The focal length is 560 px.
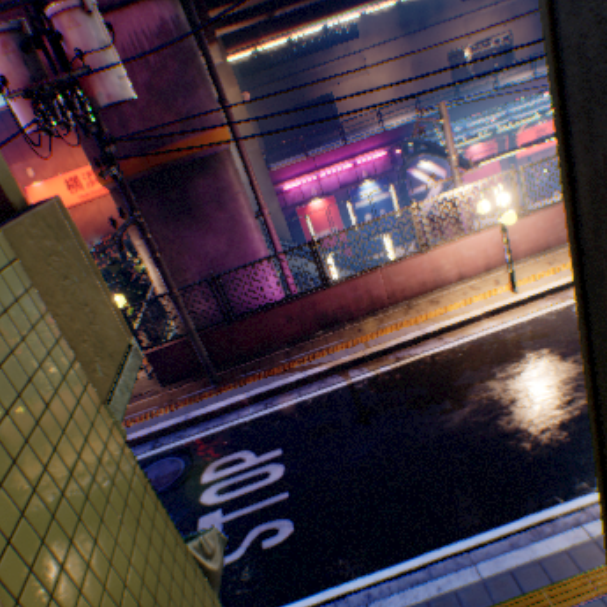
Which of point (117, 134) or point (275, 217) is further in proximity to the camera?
point (275, 217)

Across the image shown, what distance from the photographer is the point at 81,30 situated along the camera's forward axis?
9988 millimetres

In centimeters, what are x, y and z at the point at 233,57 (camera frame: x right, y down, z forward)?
(-430, -1539, 3791)

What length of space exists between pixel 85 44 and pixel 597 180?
1071cm

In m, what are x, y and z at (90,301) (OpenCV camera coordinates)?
(-1.30, 0.01, 3.58)

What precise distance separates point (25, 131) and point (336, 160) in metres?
27.4

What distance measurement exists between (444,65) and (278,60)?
15387 millimetres

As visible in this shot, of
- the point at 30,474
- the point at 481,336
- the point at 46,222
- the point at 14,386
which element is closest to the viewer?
the point at 30,474

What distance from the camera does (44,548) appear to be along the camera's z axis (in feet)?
6.66

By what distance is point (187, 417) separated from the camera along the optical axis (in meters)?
12.3

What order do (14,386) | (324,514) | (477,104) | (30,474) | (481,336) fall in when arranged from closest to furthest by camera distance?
(30,474) < (14,386) < (324,514) < (481,336) < (477,104)

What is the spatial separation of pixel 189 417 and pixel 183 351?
2.10 meters

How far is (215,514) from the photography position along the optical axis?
364 inches

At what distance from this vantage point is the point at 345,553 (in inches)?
295

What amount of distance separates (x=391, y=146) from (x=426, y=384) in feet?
89.7

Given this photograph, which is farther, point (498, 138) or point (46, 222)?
point (498, 138)

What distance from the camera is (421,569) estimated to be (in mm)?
6815

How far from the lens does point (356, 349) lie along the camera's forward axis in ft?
41.4

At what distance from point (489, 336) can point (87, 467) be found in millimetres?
10252

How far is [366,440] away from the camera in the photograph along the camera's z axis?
31.9 feet

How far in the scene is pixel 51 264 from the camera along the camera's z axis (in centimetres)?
324

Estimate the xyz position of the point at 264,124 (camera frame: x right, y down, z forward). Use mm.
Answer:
(-3462, -16823, 56293)
